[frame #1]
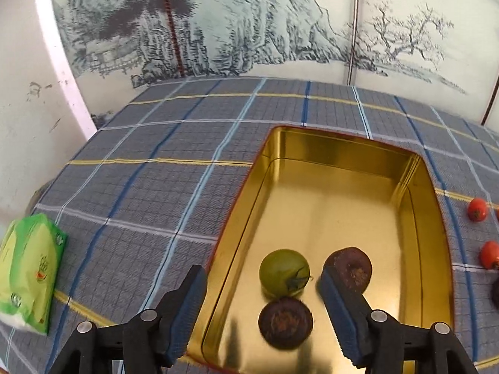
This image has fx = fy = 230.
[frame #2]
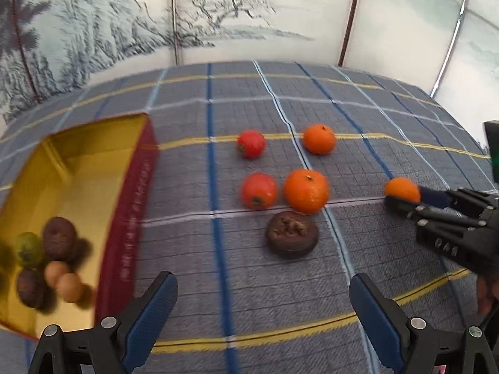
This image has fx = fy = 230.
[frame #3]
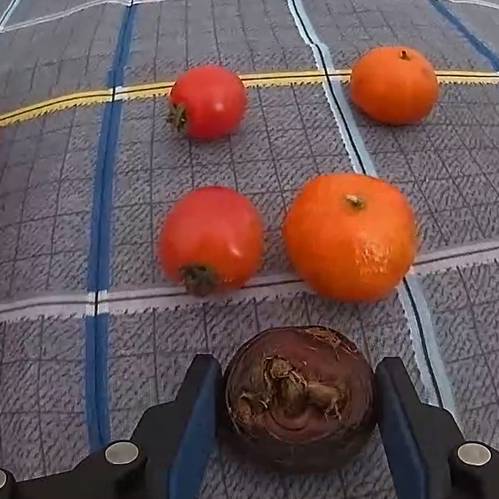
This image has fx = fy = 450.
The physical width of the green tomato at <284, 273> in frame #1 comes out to four centimetres.
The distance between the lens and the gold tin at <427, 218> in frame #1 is eighteen centimetres.
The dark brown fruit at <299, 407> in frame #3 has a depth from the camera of ten centimetres.
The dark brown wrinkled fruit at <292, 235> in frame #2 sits seventeen centimetres from the camera.
